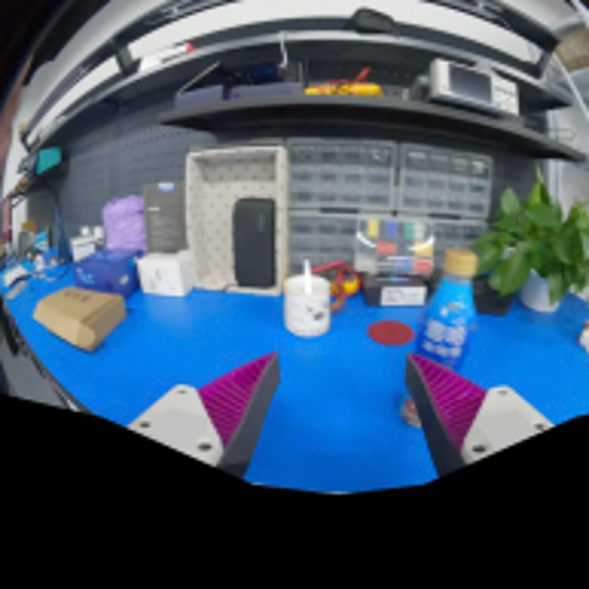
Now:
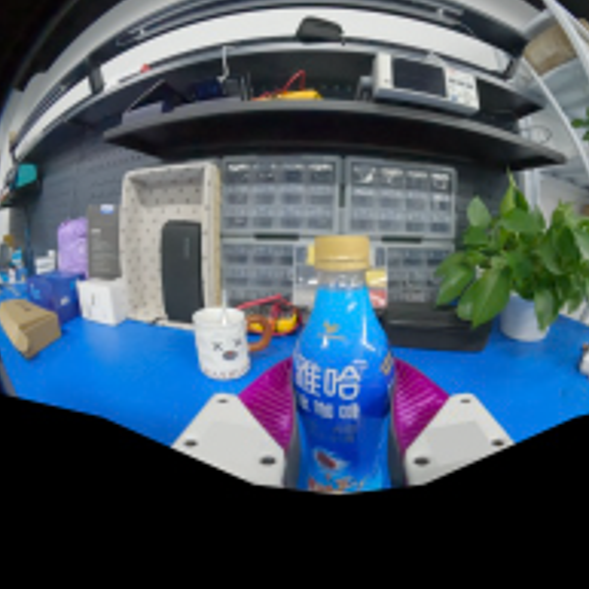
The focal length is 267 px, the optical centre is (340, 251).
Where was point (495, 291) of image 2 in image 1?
[519, 269]
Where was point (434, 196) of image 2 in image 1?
[473, 181]
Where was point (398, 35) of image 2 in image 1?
[440, 22]
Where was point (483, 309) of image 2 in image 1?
[509, 283]
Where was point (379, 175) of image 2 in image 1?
[429, 160]
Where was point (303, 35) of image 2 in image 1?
[357, 25]
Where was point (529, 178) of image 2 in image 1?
[553, 167]
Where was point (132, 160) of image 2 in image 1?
[178, 135]
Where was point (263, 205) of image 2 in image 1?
[328, 183]
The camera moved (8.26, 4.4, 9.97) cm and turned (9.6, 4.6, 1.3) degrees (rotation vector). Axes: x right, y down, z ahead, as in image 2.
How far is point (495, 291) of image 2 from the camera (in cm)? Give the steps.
Match in image 1: (519, 269)
Lens distortion: too large to triangulate
Estimated depth ≈ 37.6 cm
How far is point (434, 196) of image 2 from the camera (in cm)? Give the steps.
Match in image 1: (473, 181)
Lens distortion: too large to triangulate
Estimated depth ≈ 60.7 cm
